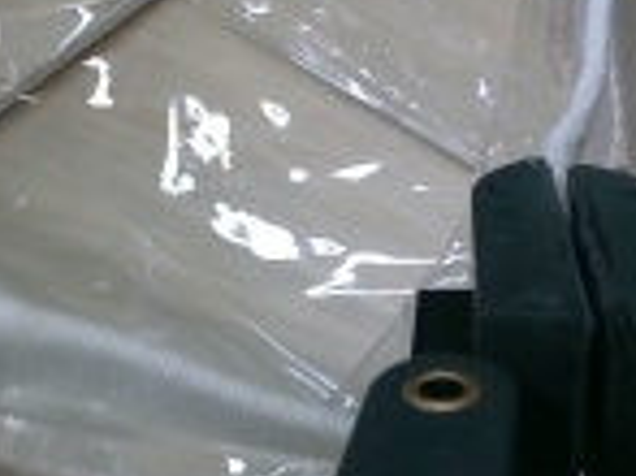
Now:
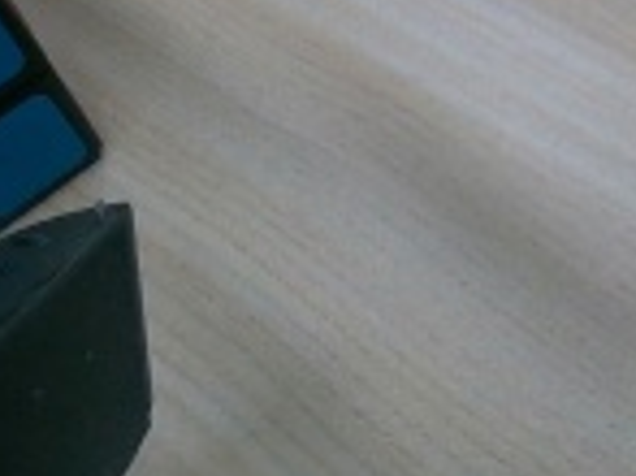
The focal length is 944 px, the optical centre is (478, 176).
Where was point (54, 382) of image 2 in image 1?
on the gripper
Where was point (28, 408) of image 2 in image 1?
on the gripper
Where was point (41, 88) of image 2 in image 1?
out of view
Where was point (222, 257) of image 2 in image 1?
out of view
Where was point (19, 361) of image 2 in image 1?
on the gripper
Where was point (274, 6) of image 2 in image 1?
out of view
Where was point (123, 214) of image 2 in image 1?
on the gripper
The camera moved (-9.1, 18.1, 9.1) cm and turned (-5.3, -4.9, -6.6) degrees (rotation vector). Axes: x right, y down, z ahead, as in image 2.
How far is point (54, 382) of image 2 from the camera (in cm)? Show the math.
In image 1: it moves with the camera, so can't triangulate
Estimated depth ≈ 7.0 cm
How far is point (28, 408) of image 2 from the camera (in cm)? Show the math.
In image 1: it moves with the camera, so can't triangulate
Estimated depth ≈ 6.6 cm
